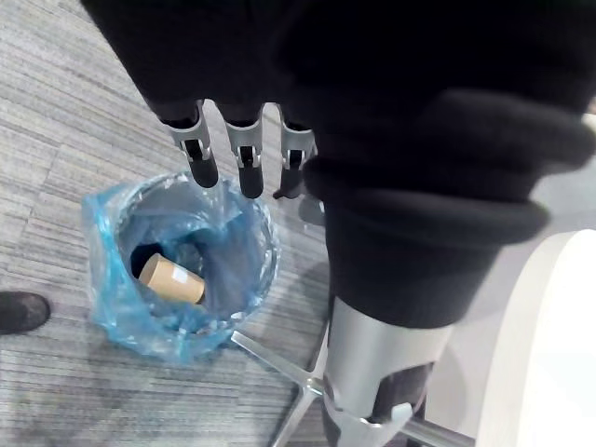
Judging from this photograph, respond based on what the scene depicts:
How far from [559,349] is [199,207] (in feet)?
1.39

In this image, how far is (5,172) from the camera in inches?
18.09

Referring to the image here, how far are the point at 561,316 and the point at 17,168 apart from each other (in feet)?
2.45

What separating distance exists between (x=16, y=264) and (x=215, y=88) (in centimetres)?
59.4

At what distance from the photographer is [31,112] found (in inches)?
19.13

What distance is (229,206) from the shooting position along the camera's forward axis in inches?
16.87

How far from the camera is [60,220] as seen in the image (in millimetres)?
492

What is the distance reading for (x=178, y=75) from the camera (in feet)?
0.23

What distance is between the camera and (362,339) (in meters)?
0.08

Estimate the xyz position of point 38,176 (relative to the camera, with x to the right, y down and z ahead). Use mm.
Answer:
(-458, -97, 483)

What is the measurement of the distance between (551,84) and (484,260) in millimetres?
35

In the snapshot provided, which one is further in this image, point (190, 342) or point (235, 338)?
point (235, 338)

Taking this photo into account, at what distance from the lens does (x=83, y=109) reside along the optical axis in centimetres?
52.8

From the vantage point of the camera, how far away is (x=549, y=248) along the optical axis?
0.26m

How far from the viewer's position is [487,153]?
0.05 metres

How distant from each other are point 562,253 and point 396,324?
10.35 inches

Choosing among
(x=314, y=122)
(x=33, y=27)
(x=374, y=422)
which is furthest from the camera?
(x=33, y=27)

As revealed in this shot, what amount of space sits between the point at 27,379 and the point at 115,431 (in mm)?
168

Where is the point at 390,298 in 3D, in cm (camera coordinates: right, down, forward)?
(2.0, 1.6, 6.7)

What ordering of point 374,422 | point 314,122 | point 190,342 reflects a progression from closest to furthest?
point 314,122 → point 374,422 → point 190,342

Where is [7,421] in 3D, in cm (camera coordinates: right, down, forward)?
(-46.4, 29.5, 42.4)

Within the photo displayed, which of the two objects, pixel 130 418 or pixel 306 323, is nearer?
pixel 130 418

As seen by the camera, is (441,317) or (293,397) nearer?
(441,317)
